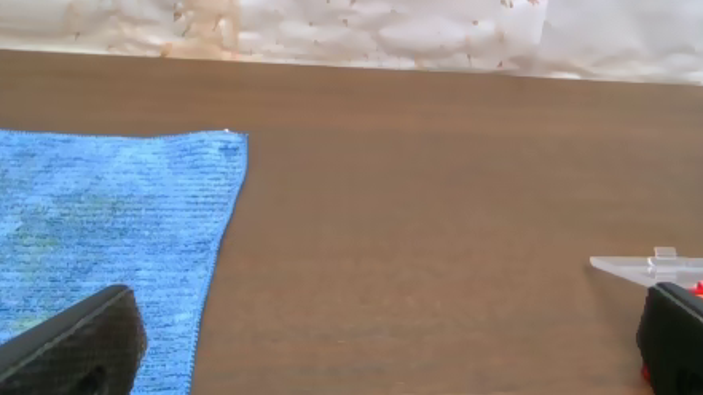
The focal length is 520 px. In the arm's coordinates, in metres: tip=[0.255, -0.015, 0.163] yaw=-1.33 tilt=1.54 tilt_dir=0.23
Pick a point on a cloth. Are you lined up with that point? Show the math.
Cloth: pixel (40, 254)
Going straight down, the gripper lands: below the picture
Gap right in the picture ≈ -0.202 m
Gap up in the picture ≈ 0.159 m
Picture right, in the arm's axes = (cos(yaw), sin(yaw)) = (cos(-1.33), sin(-1.33)) = (0.238, -0.971)
Picture up, in the arm's axes = (-sin(yaw), cos(yaw)) = (0.971, 0.238)
Move = gap right · picture right + gap up · picture up = -0.202 · (0.238, -0.971) + 0.159 · (0.971, 0.238) = (0.106, 0.234) m
New position = tip + move = (0.255, -0.015) + (0.106, 0.234) = (0.361, 0.219) m
Distance to move = √(0.106² + 0.234²) = 0.257 m
Lined up (within 0.02 m)? 0.257 ≥ 0.02, so no
